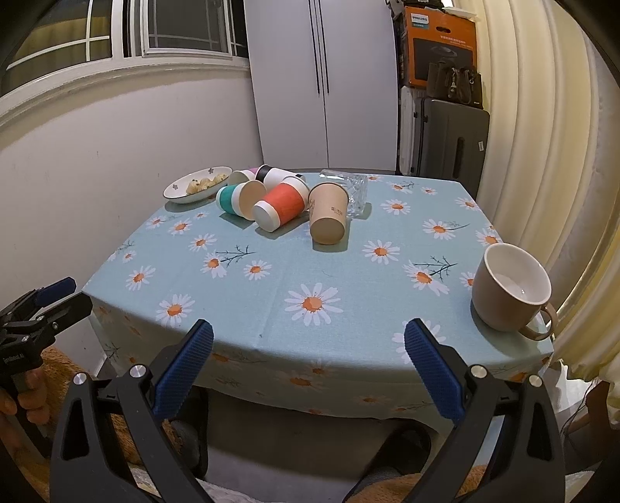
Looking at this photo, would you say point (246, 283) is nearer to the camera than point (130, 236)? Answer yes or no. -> yes
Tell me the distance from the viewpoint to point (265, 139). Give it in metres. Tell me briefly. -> The camera is separated from point (265, 139) by 1.620m.
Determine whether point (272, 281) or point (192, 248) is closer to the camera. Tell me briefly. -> Of the two, point (272, 281) and point (192, 248), the one nearest the camera is point (272, 281).
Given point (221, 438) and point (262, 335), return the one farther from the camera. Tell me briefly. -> Of the pair point (221, 438) and point (262, 335), the one farther out is point (221, 438).
